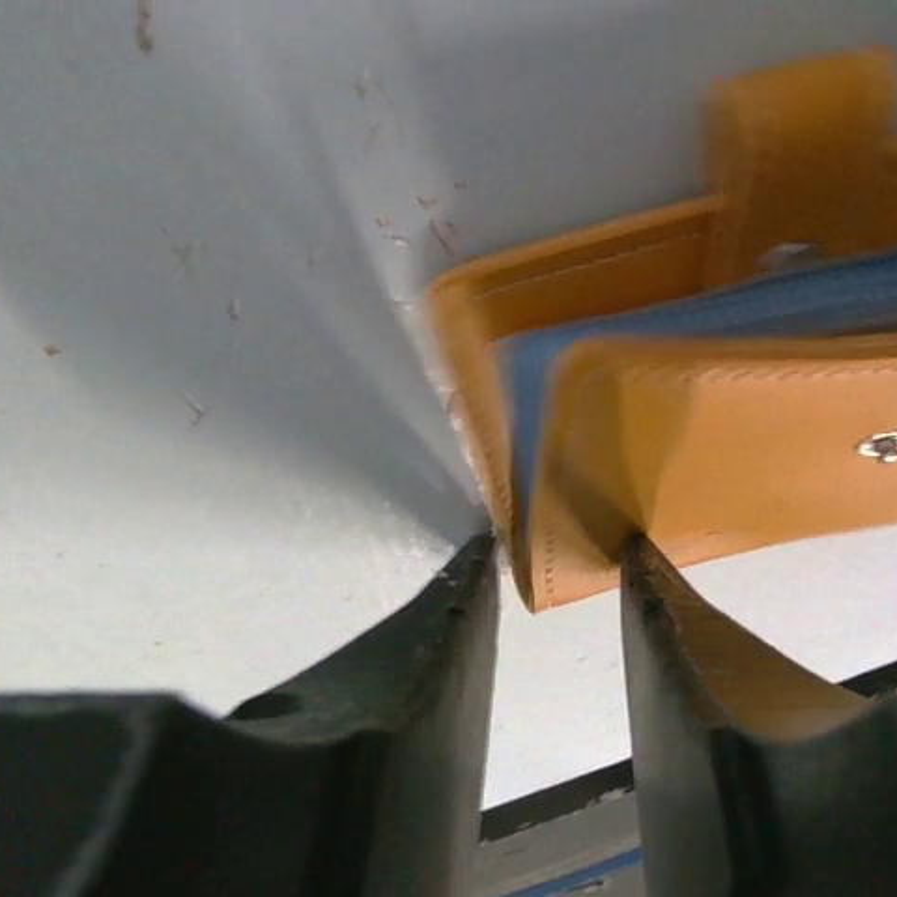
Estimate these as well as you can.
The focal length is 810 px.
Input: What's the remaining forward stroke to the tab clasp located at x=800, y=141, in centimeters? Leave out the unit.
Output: 1.6
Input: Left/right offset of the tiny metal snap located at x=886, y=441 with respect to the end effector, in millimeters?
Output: right: 55
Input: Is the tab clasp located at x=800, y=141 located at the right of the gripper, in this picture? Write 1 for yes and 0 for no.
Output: 1
